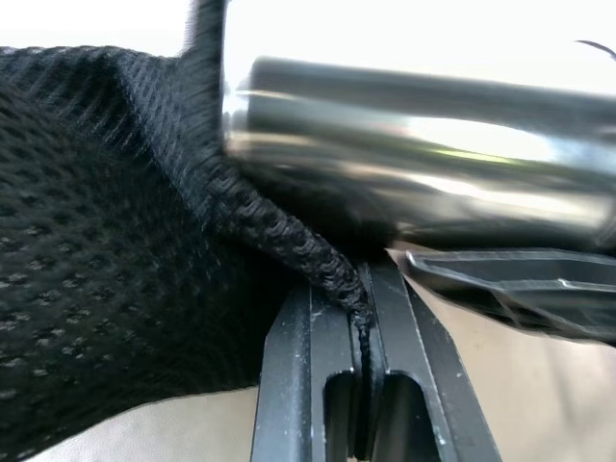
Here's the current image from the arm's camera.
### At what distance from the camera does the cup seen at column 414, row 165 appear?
64 millimeters.

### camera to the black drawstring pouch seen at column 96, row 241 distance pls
Estimated at 62 millimeters.

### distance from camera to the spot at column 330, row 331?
About 63 millimeters.

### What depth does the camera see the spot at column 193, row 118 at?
Its depth is about 62 millimeters.

